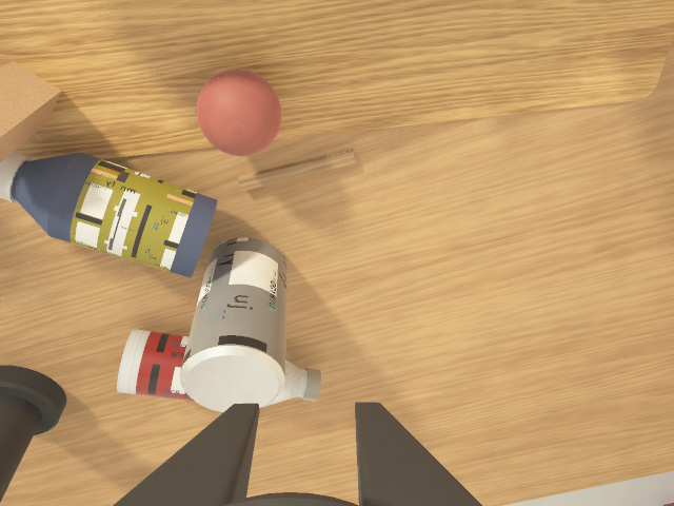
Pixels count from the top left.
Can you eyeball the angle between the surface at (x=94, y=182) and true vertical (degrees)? 29 degrees
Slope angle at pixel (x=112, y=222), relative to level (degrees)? 20 degrees
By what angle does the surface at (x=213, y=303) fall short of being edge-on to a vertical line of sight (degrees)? 0 degrees
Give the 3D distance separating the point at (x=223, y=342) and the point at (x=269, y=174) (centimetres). 12.5 centimeters
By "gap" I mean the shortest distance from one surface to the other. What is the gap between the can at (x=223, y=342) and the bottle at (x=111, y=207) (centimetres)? 1.1 centimeters
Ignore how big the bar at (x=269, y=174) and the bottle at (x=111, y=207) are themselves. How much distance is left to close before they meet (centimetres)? 2.0 centimeters
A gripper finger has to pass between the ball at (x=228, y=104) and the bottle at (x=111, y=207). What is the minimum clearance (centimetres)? 4.1 centimeters
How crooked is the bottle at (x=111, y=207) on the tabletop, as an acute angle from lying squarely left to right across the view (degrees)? 26 degrees
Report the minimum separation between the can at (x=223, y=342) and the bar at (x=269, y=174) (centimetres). 4.2 centimeters
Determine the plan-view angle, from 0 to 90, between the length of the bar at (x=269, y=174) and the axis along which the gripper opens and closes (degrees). 13 degrees
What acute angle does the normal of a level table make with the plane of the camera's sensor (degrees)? 53 degrees
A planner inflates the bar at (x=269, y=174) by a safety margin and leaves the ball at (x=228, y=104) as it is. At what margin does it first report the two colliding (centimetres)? 3.1 centimeters
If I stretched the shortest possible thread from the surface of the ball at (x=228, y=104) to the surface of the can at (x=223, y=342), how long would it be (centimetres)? 8.3 centimeters
